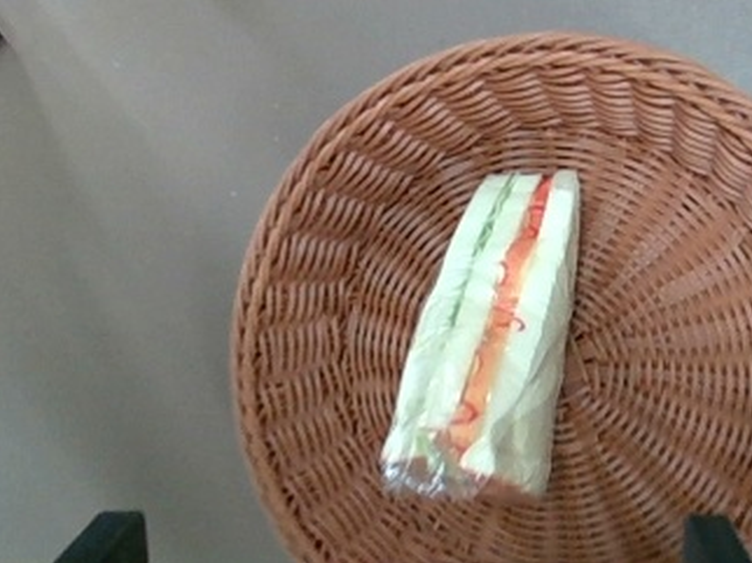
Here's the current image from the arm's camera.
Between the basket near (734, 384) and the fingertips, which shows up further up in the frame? the basket near (734, 384)
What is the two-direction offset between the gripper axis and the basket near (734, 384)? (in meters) right by 0.123 m; down by 0.055 m
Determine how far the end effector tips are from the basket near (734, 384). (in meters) about 0.272 m
